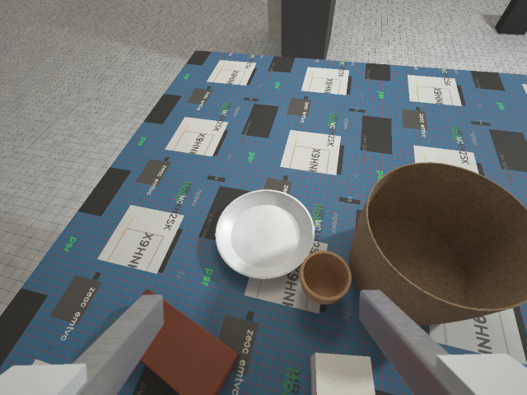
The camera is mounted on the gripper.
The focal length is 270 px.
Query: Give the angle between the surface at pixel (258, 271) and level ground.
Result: 37 deg
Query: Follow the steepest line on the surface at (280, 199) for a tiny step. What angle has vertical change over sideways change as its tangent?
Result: 39 deg
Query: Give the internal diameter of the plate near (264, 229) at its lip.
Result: 0.129 m
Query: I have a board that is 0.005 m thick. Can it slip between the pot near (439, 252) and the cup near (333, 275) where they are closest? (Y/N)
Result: Y
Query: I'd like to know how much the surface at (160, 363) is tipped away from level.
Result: 0 deg
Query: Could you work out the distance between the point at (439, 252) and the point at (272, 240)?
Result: 0.216 m
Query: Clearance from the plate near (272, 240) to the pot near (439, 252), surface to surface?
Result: 0.047 m
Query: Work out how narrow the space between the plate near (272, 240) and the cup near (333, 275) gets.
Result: 0.007 m
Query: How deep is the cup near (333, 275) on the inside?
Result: 0.041 m
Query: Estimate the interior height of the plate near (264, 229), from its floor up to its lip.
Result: 0.013 m
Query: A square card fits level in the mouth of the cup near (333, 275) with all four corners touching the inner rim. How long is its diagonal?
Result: 0.049 m
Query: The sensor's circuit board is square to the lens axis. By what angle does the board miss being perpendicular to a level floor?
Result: 56 deg
